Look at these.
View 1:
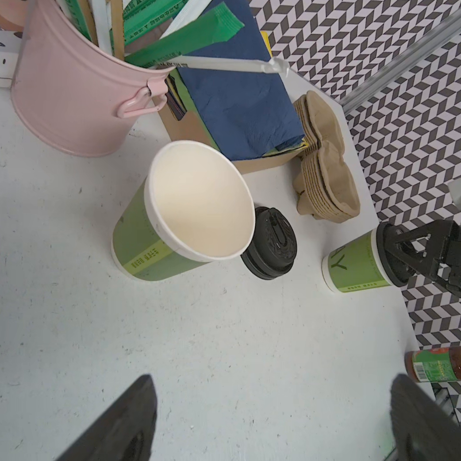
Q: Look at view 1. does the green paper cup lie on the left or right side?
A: right
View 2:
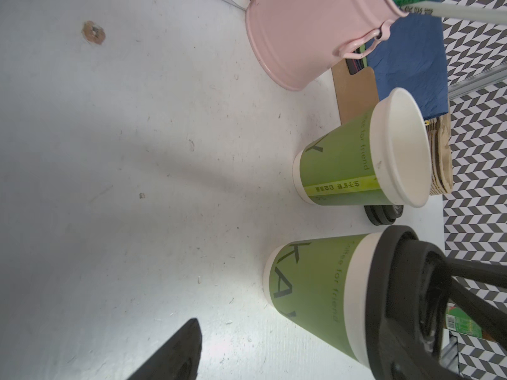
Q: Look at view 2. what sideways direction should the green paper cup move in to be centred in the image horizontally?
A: left
